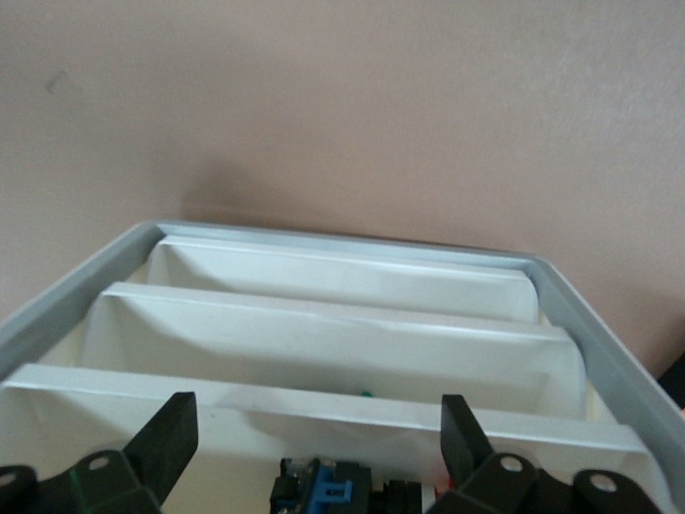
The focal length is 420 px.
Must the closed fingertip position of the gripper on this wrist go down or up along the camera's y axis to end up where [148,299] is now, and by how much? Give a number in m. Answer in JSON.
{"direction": "up", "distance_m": 0.042}

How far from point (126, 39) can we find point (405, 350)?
0.252 meters

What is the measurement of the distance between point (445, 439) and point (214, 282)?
200 mm

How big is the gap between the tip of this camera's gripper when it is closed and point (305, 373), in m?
0.078

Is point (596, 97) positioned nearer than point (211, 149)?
Yes

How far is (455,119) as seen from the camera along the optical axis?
25.6 cm

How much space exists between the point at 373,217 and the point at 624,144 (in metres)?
0.162

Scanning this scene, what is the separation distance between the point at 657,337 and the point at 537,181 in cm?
16.1

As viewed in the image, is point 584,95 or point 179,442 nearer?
point 179,442

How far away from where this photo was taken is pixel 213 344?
0.233 meters

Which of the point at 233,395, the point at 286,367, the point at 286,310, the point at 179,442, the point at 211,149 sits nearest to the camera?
the point at 179,442

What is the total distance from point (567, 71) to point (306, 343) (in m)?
0.216

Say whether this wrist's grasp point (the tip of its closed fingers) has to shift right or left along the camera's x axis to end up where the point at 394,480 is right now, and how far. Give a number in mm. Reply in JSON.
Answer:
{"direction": "right", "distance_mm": 31}

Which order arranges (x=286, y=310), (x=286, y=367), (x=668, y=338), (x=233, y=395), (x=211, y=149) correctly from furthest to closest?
1. (x=668, y=338)
2. (x=211, y=149)
3. (x=286, y=367)
4. (x=286, y=310)
5. (x=233, y=395)

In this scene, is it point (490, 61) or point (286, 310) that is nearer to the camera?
point (286, 310)

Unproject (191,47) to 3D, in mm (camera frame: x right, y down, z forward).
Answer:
(-95, -131, 252)

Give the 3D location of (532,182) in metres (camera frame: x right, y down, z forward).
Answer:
(0.121, -0.051, 0.268)

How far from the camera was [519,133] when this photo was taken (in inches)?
10.07

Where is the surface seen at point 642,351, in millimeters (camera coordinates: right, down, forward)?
(228, 69, 316)

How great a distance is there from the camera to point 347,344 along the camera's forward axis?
0.226 m

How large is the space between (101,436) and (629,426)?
0.714ft

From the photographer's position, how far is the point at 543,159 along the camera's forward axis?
0.261 meters

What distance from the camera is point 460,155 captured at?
0.265 metres

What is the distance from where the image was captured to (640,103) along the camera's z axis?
242 mm

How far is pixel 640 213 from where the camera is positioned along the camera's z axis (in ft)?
0.887

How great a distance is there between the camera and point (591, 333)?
0.209 meters

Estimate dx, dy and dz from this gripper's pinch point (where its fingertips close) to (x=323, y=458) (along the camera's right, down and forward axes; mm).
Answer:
(1, 21, 10)
